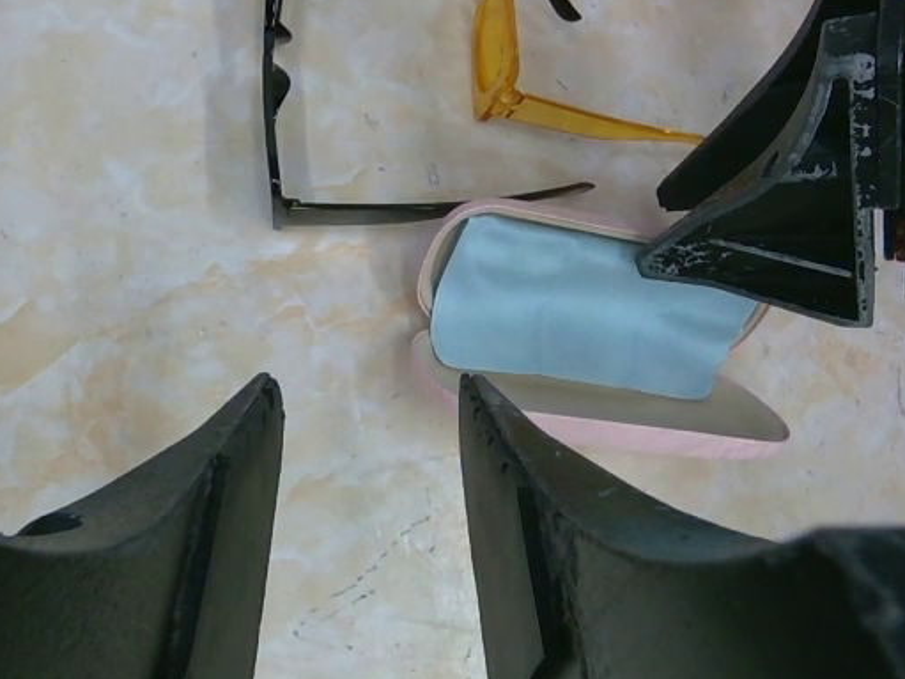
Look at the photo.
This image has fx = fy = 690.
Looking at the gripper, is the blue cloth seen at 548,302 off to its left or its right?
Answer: right
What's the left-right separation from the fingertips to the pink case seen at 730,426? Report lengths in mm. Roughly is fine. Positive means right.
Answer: 144
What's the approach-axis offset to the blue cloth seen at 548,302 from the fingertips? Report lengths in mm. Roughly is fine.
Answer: 108
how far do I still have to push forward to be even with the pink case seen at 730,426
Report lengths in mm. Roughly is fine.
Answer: 60
